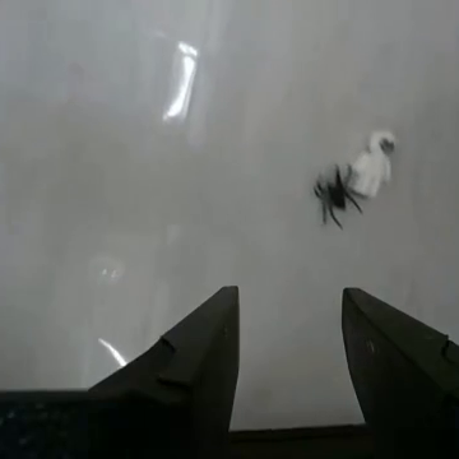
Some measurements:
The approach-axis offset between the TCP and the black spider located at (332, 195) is 4.9 in.
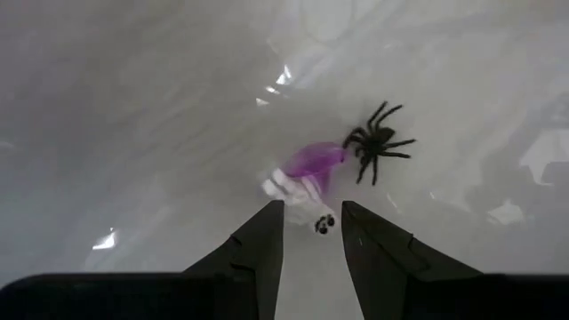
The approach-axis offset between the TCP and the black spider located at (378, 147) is 0.7 in.
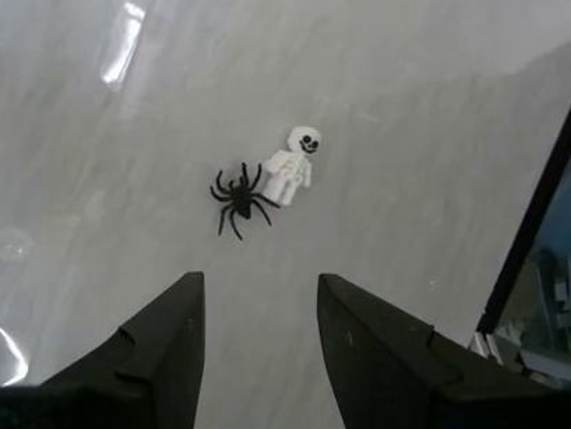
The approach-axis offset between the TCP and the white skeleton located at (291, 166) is 3.8 in.
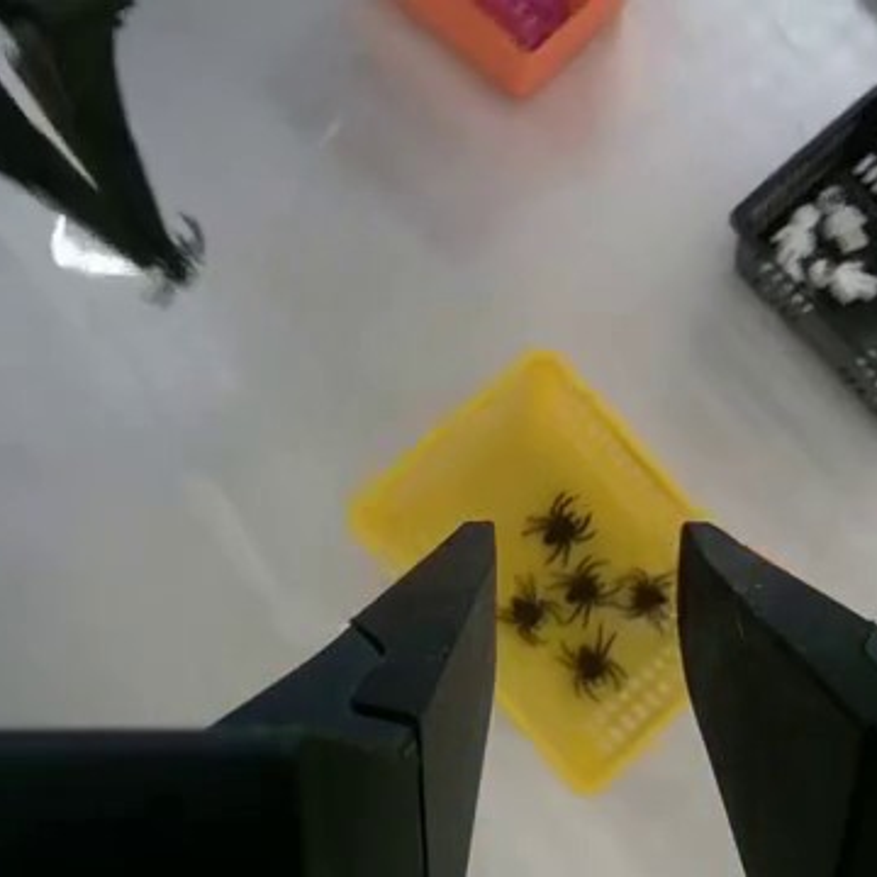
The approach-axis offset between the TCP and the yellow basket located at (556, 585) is 9.1 in.
